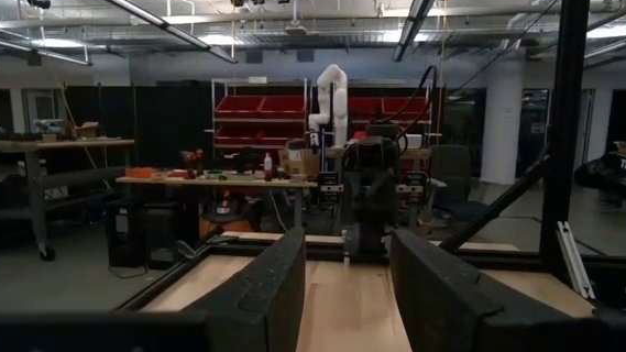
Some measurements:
Prompt: From point 401,25, how far is point 9,64?
[1] 3.15 m
[2] 5.24 m
Response: [2]

Prompt: What's the range from the camera to point 401,25?
[1] 4.73 m
[2] 2.54 m
[3] 0.73 m
[4] 1.37 m
Response: [1]

Prompt: Which has the lower depth value, point 437,34 or point 489,14?
[1] point 489,14
[2] point 437,34
Response: [1]

Prompt: In this picture, how far from the camera is point 365,10?
[1] 4.47 m
[2] 3.04 m
Response: [1]

Prompt: which is deeper point 9,64 or point 585,294
[1] point 9,64
[2] point 585,294
Response: [1]

Prompt: how far away is point 478,284 from the camera in this shot
[1] 0.07 m
[2] 0.05 m
[3] 0.10 m
Response: [1]

